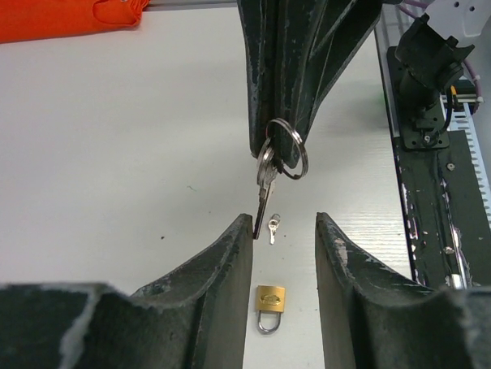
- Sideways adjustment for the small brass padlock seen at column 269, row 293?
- 2.2 centimeters left
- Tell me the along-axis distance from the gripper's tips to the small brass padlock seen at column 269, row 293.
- 9.2 centimeters
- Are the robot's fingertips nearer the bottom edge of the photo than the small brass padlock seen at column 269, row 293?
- no
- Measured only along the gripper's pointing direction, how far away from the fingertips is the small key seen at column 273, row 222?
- 18.8 centimeters
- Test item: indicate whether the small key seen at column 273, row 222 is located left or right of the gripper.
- left
